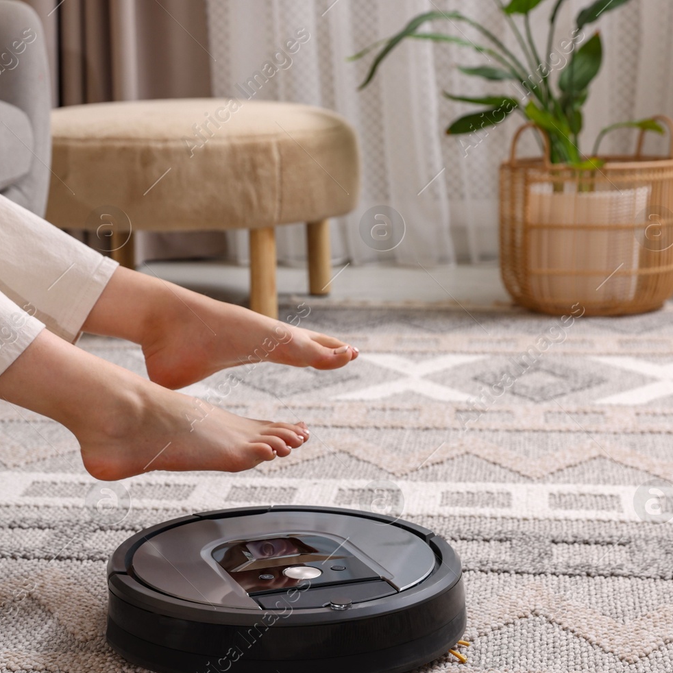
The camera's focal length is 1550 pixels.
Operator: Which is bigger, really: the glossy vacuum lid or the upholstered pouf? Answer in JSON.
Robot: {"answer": "upholstered pouf"}
